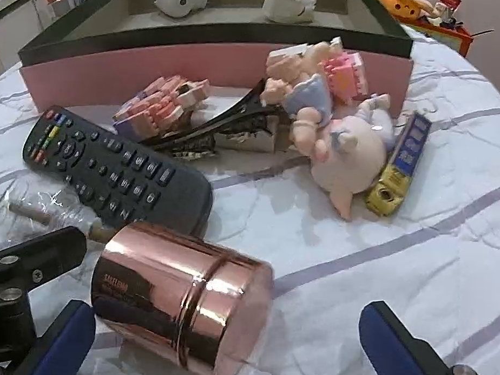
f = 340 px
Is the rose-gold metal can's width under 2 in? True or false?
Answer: true
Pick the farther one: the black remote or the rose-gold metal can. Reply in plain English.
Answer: The black remote.
